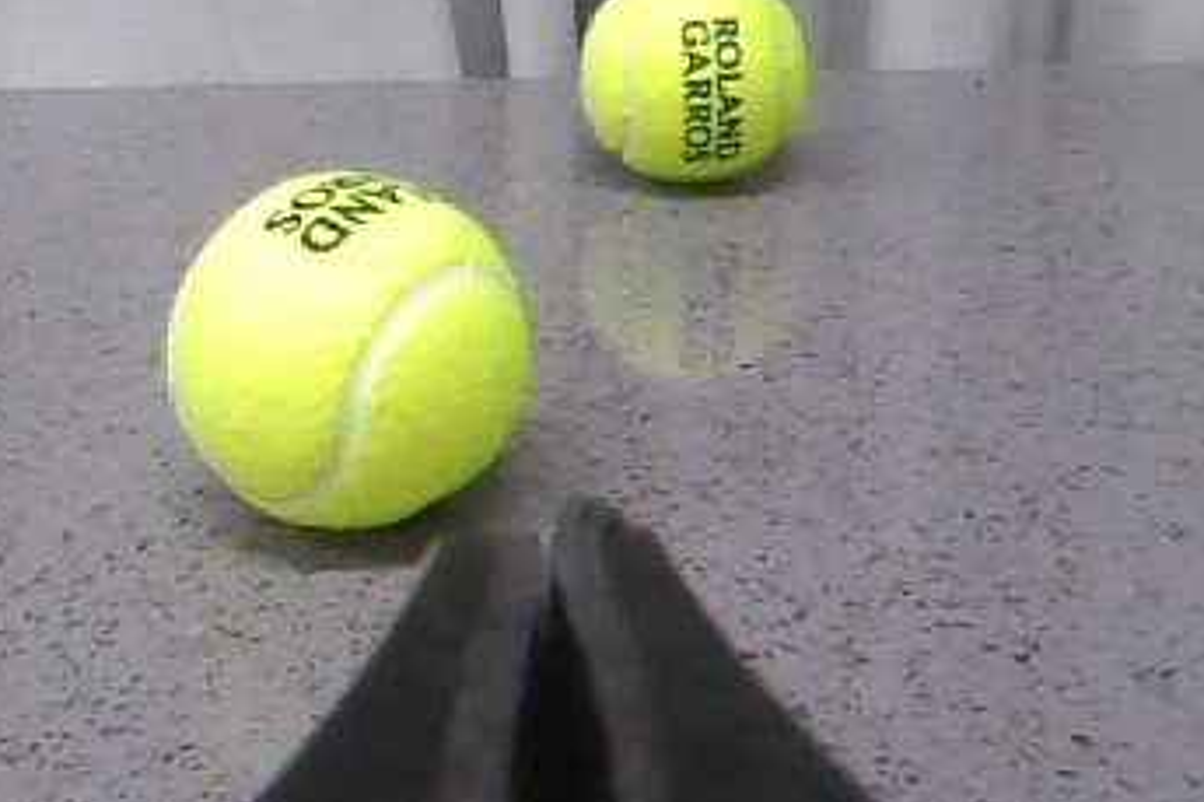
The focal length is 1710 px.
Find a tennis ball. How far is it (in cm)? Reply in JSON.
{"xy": [348, 330], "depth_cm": 30.1}
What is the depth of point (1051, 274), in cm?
45.2
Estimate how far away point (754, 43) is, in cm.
49.6
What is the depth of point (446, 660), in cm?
9.8
